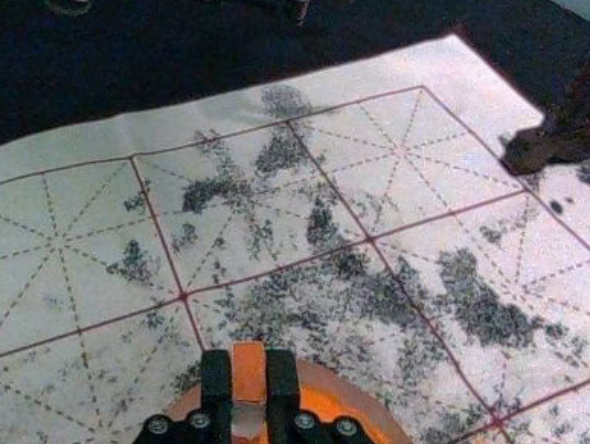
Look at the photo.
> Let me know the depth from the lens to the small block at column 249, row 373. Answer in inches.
6.1 in
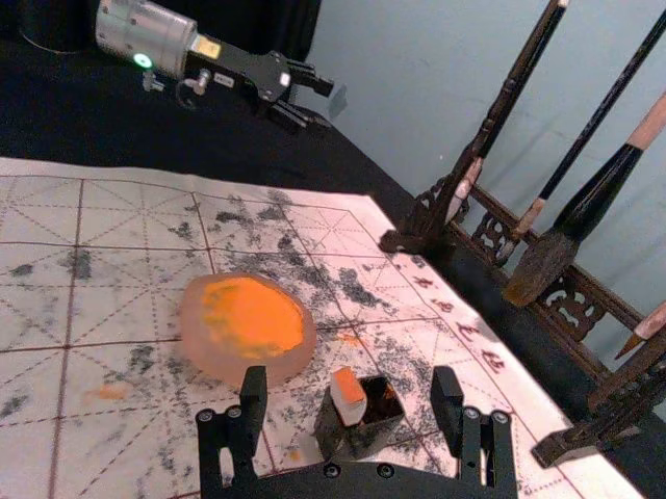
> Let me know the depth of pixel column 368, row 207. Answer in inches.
21.7 in
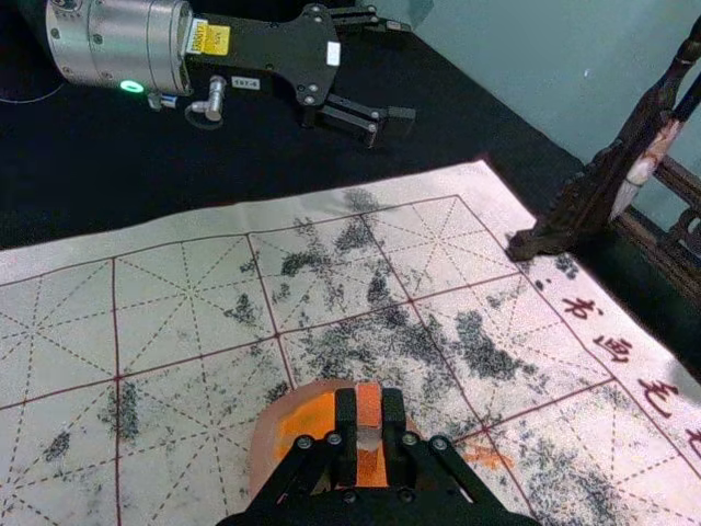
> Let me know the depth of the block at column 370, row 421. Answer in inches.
5.8 in
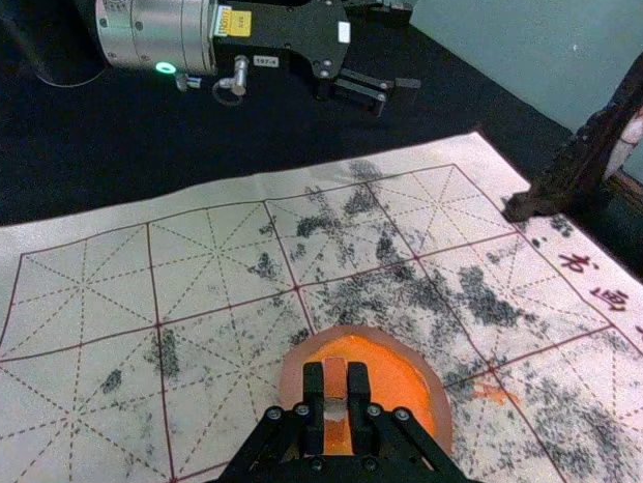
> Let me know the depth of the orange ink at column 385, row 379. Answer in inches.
9.2 in
